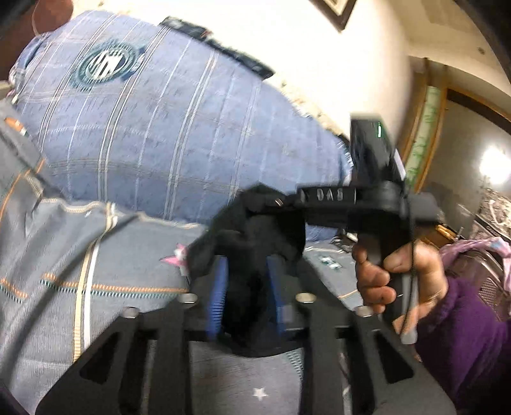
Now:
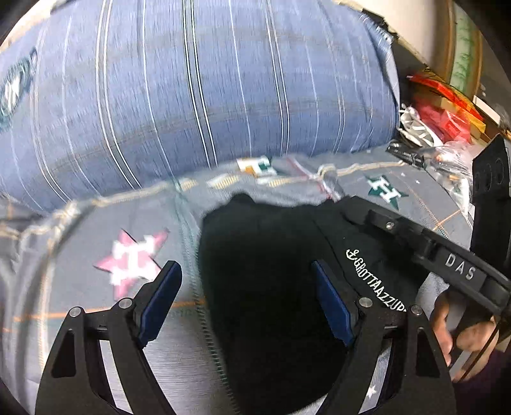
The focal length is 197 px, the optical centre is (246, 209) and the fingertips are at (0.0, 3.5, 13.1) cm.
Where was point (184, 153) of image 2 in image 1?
[212, 211]
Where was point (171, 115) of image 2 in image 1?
[218, 181]
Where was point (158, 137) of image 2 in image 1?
[205, 191]
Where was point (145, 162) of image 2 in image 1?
[186, 205]
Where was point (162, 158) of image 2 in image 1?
[198, 207]
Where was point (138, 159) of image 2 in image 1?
[184, 200]
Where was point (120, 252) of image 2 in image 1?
[182, 257]
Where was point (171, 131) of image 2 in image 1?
[214, 192]
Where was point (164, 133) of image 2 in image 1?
[209, 191]
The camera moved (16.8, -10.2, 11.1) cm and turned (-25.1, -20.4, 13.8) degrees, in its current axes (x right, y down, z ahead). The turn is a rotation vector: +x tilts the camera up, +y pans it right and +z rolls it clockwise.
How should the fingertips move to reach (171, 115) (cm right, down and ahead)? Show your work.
Match in image 1: (218, 181)
Lens distortion: too large to triangulate
Estimated depth ≈ 27.4 cm
Right of the camera ≈ -12.1 cm
Down from the camera ≈ -15.2 cm
From the fingertips = (right, down, depth) - fingertips = (-12.1, -15.2, 27.4) - (0.0, 3.5, 13.1) = (-12.1, -18.7, 14.3) cm
Between the fingers? no
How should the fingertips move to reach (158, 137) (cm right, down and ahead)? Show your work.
Match in image 1: (205, 191)
Lens distortion: too large to triangulate
Estimated depth ≈ 28.3 cm
Right of the camera ≈ -14.3 cm
Down from the camera ≈ -11.8 cm
From the fingertips = (right, down, depth) - fingertips = (-14.3, -11.8, 28.3) - (0.0, 3.5, 13.1) = (-14.3, -15.3, 15.2) cm
Between the fingers? no
